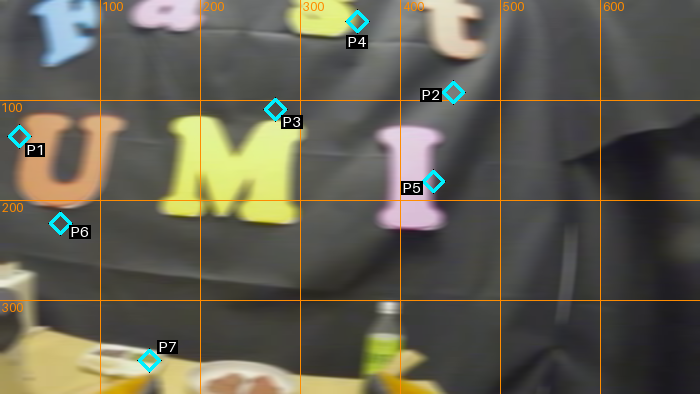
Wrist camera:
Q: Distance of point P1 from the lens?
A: approx. 90.8 centimetres
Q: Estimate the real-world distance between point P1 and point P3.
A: approx. 77.8 centimetres
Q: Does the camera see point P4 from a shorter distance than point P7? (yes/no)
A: no
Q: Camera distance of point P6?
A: approx. 91.1 centimetres
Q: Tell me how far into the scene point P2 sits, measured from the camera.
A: approx. 110.8 centimetres
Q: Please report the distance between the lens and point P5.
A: approx. 105.6 centimetres
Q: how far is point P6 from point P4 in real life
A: approx. 108.8 centimetres
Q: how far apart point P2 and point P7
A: approx. 108.5 centimetres
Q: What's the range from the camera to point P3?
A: approx. 108.2 centimetres
